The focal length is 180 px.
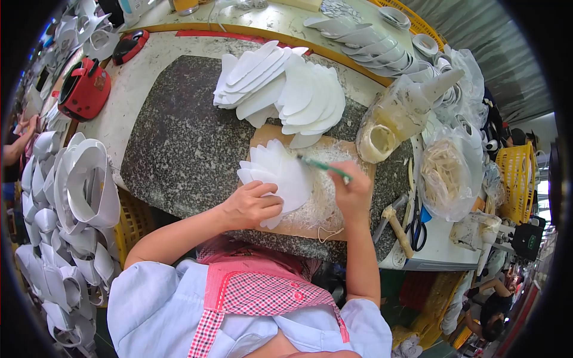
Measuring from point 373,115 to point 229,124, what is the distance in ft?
1.024

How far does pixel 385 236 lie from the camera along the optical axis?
15.59 inches

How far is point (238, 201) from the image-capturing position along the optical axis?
0.290 metres

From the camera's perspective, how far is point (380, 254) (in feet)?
1.290

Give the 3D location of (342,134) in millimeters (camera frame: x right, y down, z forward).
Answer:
(132, -111, 386)

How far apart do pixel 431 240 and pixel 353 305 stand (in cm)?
38.9

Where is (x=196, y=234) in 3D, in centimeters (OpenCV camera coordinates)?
(-14.8, 8.8, 28.3)

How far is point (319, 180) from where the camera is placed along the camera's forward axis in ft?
1.209

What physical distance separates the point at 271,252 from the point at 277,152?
0.237 meters

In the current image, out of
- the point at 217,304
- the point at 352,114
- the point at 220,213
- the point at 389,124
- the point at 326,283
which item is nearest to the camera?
the point at 217,304

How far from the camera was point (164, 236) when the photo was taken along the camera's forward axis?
0.851 feet

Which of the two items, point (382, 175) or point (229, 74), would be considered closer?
point (229, 74)

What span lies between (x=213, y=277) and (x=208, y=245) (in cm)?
23.6

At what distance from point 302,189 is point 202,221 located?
198 mm

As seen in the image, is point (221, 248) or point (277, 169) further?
point (221, 248)

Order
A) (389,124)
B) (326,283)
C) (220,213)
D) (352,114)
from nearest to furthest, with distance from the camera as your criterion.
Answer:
1. (220,213)
2. (389,124)
3. (352,114)
4. (326,283)

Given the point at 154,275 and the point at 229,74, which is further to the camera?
the point at 229,74

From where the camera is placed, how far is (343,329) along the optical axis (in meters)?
0.193

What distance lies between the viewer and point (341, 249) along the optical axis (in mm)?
378

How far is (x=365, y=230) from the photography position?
28.7cm

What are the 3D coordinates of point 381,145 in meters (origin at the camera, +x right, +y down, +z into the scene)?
(0.218, -0.085, 0.362)

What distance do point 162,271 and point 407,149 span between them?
59.4 centimetres

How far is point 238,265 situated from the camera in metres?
0.283
